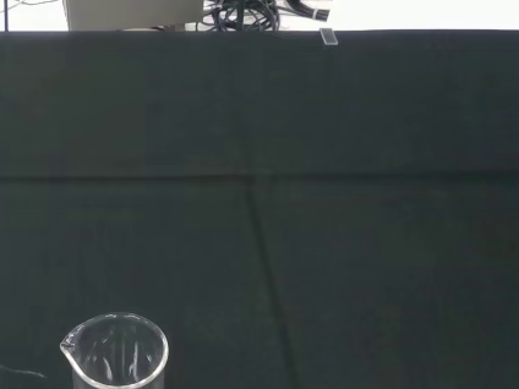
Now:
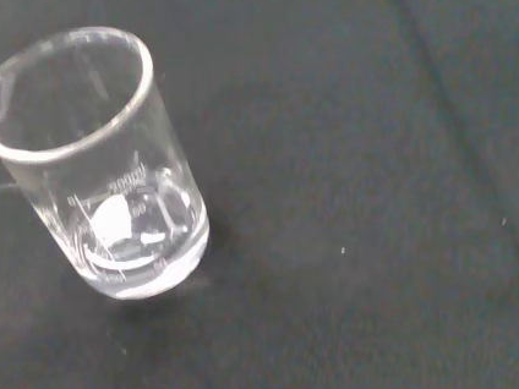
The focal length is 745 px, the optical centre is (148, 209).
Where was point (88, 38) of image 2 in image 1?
[137, 320]
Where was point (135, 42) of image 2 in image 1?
[159, 331]
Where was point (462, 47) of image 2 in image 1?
[307, 351]
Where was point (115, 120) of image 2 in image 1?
[145, 379]
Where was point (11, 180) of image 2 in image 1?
[32, 369]
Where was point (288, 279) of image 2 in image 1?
out of view
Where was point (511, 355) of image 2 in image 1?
out of view
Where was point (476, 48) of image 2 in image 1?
[315, 354]
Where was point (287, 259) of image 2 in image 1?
out of view
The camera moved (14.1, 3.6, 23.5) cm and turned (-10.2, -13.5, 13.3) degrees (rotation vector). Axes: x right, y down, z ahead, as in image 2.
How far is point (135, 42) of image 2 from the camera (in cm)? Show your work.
In image 1: (159, 331)
Lens distortion: small
With the camera's turn undone = (159, 331) rotated by (10.2, 13.5, -13.3) degrees = (349, 173)
Shift in x = 349 - 135 = 214 px
Pixels from centre = 349 - 148 = 201 px
Depth = (focal length · move right - pixels from centre · move ahead) / shift = (745 · 14.1 - 201 · 23.5) / 214 = (10504.5 - 4723.5) / 214 = 5781 / 214 = 27.0 cm
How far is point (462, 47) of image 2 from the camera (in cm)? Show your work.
In image 1: (307, 351)
Lens distortion: small
With the camera's turn undone = (307, 351) rotated by (10.2, 13.5, -13.3) degrees = (515, 159)
Shift in y = 159 - 47 = 112 px
Pixels from centre = 159 - 209 = -50 px
Depth = (focal length · move down - pixels from centre · move ahead) / shift = (745 · 3.6 - (-50) · 23.5) / 112 = (2682 - (-1175)) / 112 = 3857 / 112 = 34.4 cm
